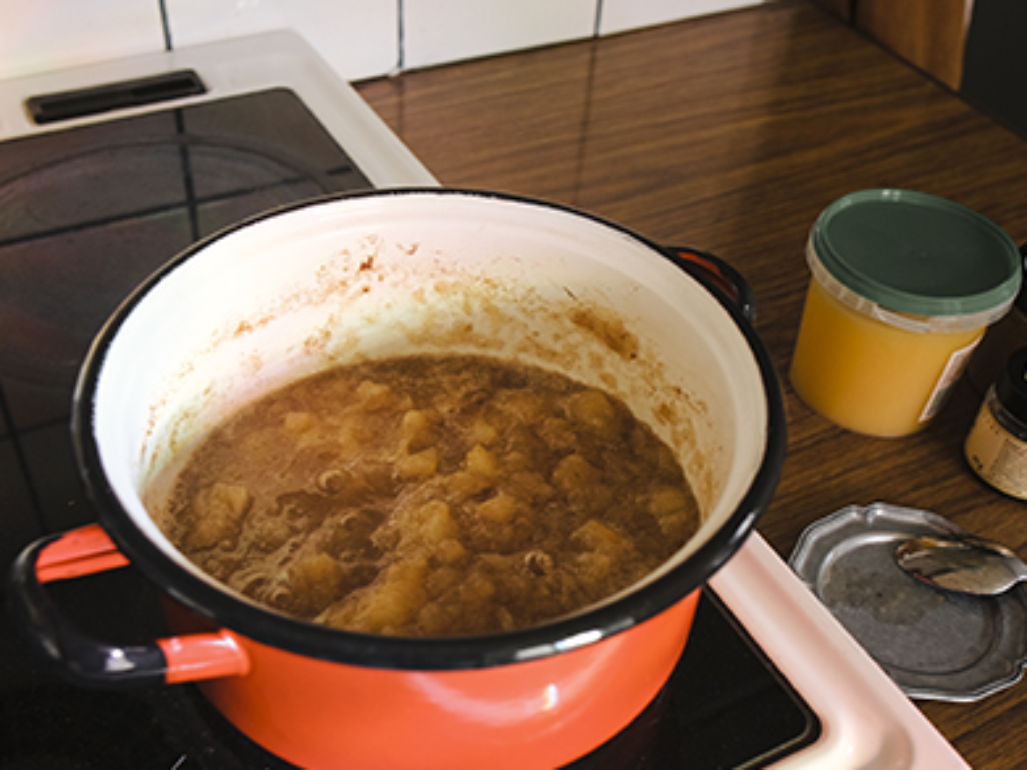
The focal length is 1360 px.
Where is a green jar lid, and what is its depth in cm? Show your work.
Location: (917, 253)
Edges: (815, 227), (1017, 282)
Size in pixels = √((1017 − 815)² + (282 − 227)²) = 209 px
Physical size ≈ 9.1 cm
Distance from the camera = focal length × physical size / size in pixels = 1360 × 9.1 / 209 = 59.2 cm
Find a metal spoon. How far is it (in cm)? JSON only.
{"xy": [1009, 571], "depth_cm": 54.3}
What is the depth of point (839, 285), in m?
0.585
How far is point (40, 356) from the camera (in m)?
0.578
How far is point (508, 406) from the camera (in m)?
0.504
